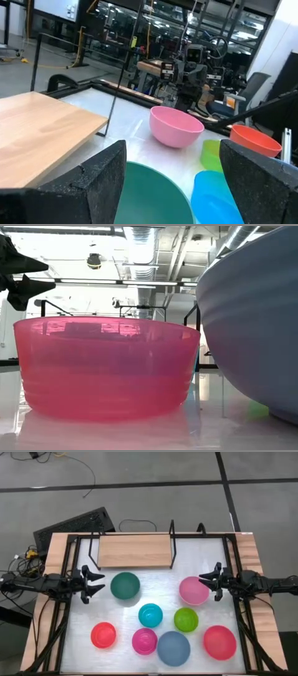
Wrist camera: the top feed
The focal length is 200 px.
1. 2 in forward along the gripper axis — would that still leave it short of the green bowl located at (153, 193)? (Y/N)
Y.
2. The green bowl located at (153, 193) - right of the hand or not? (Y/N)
N.
